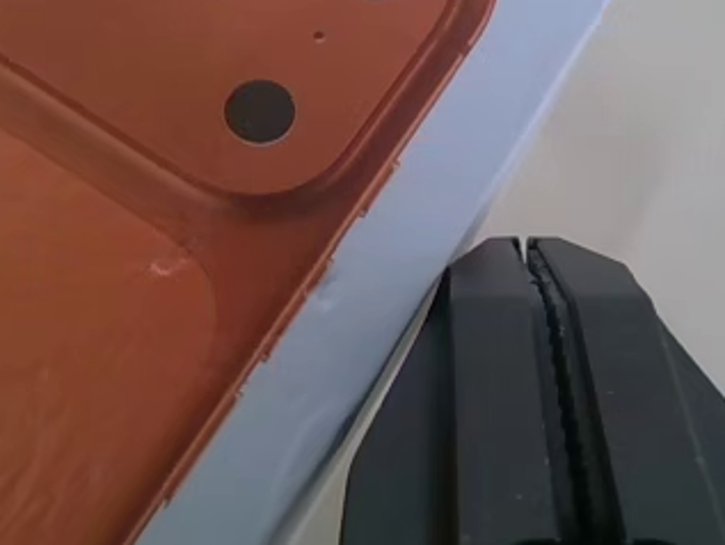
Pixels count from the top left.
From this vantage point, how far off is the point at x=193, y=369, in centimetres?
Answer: 8.3cm.
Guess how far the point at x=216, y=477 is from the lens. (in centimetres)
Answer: 8.1cm.
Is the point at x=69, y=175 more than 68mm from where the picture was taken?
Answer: Yes.
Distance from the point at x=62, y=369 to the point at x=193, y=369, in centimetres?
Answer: 1.1cm.
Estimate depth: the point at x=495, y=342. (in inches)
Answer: 3.0in.
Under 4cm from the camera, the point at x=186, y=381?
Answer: No.
